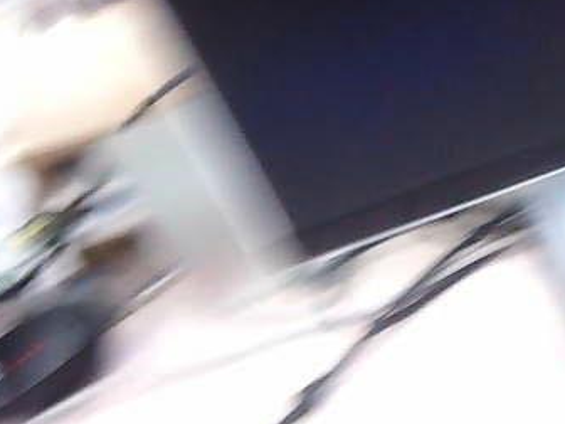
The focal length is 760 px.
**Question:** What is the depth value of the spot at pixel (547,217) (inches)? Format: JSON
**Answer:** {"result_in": 15.4}

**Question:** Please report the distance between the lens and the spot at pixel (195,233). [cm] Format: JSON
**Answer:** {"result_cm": 51.4}

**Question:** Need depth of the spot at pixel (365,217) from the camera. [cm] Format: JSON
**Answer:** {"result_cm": 28.9}

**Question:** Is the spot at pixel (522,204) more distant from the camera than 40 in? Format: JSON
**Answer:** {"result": false}

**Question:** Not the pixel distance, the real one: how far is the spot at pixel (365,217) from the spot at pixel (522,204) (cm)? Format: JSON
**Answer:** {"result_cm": 24.7}

